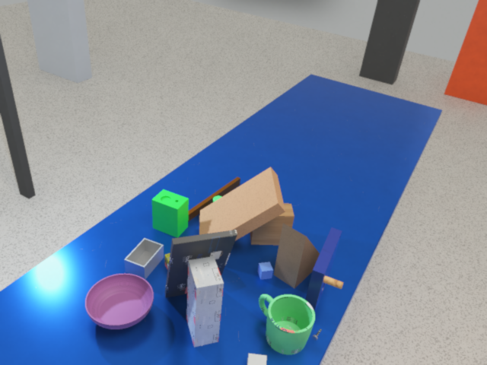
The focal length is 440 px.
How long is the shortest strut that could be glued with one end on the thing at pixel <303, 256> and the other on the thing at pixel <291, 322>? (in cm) 7.7cm
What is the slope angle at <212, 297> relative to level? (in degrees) 90 degrees
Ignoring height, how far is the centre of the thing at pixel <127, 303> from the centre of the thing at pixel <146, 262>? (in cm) 12.1cm
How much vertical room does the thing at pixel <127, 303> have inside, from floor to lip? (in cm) 2.9cm
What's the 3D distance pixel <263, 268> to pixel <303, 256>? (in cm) 9.3cm
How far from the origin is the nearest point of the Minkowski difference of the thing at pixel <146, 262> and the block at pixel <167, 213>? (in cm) 6.6cm
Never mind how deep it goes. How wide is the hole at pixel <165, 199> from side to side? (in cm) 2.2cm
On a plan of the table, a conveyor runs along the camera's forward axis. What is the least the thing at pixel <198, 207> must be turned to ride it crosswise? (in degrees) 55 degrees
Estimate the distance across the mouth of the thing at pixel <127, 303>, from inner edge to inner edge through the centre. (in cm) 11.1cm
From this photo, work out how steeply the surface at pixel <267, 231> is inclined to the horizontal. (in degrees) 90 degrees
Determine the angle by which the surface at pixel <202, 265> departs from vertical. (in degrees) 90 degrees
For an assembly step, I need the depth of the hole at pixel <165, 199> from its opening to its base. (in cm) 0.3cm
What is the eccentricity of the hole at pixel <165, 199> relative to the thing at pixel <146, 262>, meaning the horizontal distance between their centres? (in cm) 12.2cm
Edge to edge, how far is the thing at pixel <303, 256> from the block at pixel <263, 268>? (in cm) 0.7cm
